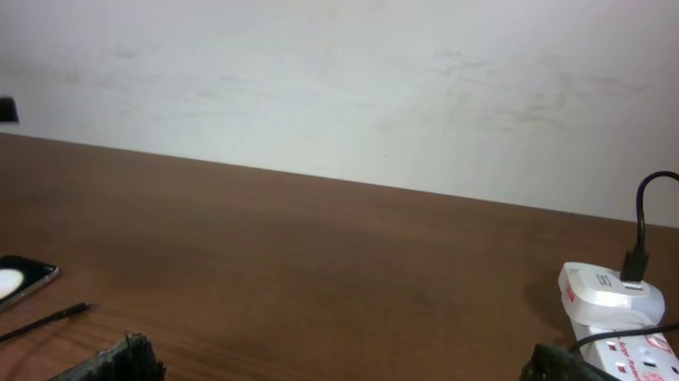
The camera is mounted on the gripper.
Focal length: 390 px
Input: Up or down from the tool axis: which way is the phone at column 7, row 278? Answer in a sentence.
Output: Go down.
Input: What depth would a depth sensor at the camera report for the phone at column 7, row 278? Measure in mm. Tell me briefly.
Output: Approximately 383 millimetres.
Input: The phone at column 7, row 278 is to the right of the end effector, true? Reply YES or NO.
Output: NO
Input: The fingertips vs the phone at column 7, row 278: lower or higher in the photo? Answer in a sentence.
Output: The fingertips are lower in the photo.
